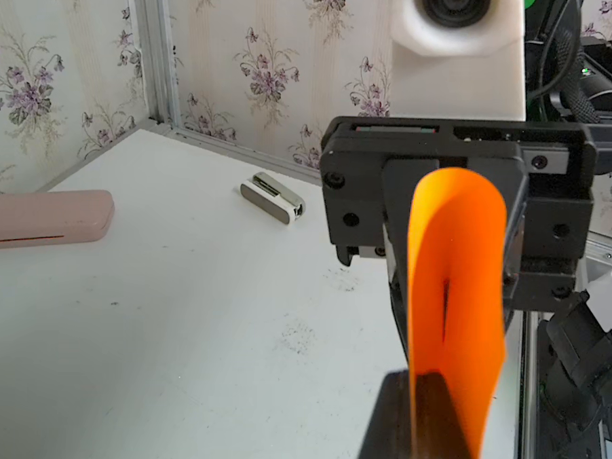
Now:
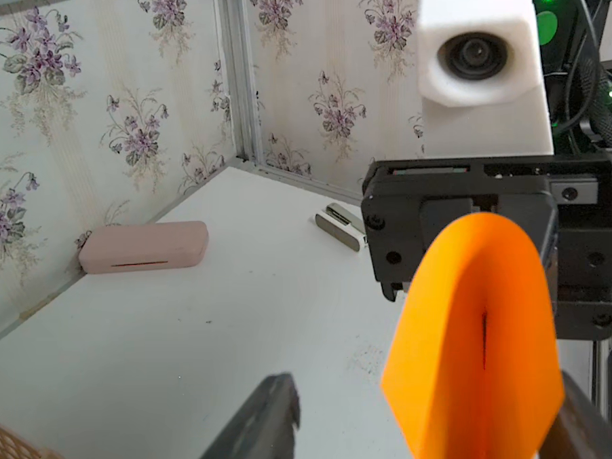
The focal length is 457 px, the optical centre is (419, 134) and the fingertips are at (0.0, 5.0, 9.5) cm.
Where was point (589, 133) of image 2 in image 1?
[558, 107]
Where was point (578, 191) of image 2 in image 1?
[548, 160]
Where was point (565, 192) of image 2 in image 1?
[535, 160]
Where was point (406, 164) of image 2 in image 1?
[370, 121]
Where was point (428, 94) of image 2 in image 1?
[400, 38]
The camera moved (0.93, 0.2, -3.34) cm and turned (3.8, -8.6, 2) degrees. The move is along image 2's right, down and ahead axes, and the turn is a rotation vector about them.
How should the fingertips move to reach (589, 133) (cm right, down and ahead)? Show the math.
In image 1: (558, 107)
Lens distortion: small
With the camera's turn undone = (558, 107) rotated by (-3.8, 8.6, -2) degrees = (636, 130)
Parallax in x = 636 - 589 = 47 px
Pixels from centre = 636 - 419 = 217 px
Depth = (focal length × move right - pixels from centre × move ahead) / parallax = (457 × 0.93 - 217 × (-3.34)) / 47 = (425.01 - (-724.78)) / 47 = 1149.79 / 47 = 24.5 cm
Right of the camera = (x - centre x) × depth / focal length = (589 - 419) × 24.5 / 457 = 9.1 cm
Down from the camera = (y - centre y) × depth / focal length = (133 - 134) × 24.5 / 457 = -0.1 cm
Offset = (right, down, depth) - fingertips = (9.1, -0.1, 24.5) - (0.0, 5.0, 9.5) = (9.1, -5.1, 15.0) cm
Would closing now pinch that exact spot? no
